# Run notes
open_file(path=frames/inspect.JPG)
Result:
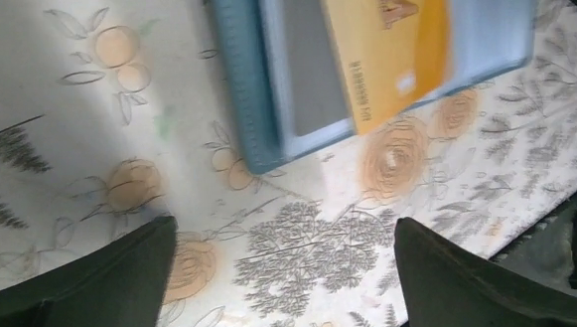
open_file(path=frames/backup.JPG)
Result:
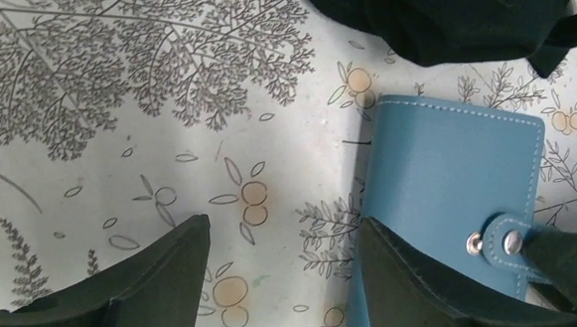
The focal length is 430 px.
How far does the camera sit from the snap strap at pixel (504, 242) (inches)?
6.4
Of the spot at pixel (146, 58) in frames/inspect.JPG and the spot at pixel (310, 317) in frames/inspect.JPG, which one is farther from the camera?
spot at pixel (310, 317) in frames/inspect.JPG
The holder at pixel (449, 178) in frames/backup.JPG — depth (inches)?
6.2
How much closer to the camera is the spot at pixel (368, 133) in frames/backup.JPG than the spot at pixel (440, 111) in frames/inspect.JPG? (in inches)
1.2
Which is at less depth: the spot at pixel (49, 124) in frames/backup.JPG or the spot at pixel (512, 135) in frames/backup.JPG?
spot at pixel (49, 124) in frames/backup.JPG
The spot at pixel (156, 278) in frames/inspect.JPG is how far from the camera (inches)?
5.2
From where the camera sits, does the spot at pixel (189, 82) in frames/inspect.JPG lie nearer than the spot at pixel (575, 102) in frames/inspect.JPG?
Yes.
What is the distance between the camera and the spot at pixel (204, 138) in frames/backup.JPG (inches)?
6.0
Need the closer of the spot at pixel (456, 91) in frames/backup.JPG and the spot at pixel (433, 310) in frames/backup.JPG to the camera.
spot at pixel (433, 310) in frames/backup.JPG
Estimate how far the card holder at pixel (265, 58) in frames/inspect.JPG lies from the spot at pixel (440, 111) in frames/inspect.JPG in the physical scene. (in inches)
4.0
